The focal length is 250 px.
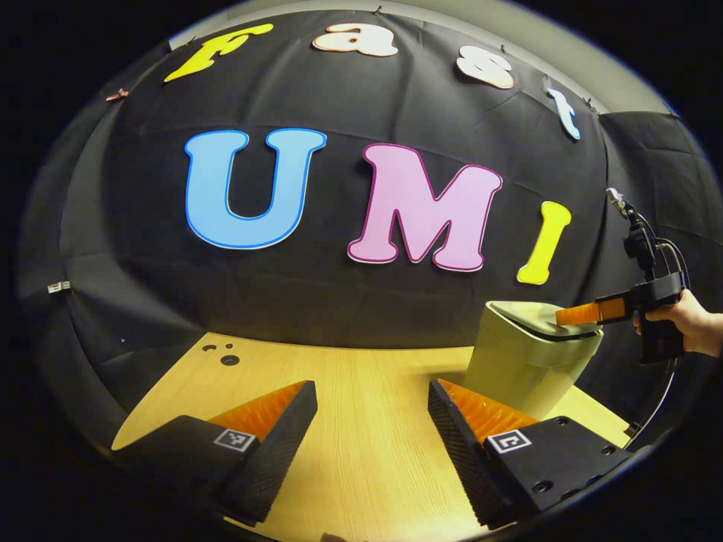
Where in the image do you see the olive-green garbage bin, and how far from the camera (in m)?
(526, 369), 0.272 m

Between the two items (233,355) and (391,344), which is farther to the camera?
(391,344)

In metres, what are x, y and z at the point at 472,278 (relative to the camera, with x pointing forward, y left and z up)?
(0.609, -0.303, -0.024)

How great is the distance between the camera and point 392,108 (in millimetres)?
425

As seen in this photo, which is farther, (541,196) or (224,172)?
(541,196)

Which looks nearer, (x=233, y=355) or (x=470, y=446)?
(x=470, y=446)

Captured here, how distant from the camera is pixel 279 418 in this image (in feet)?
0.289

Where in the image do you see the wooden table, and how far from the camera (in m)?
(355, 377), 0.547 m

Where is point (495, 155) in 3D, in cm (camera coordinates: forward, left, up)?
(49.6, -34.7, 35.0)

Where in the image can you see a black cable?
[664,391]

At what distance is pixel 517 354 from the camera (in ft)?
0.961

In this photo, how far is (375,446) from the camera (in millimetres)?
323

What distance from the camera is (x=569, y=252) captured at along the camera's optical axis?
25.56 inches

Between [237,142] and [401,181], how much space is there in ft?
1.206

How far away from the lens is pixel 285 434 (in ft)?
0.263

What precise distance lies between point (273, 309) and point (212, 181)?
37.5cm

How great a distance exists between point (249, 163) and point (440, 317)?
667 millimetres

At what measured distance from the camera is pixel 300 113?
0.391 m

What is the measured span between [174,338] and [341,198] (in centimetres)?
69.1

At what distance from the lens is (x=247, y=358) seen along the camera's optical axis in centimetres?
55.7
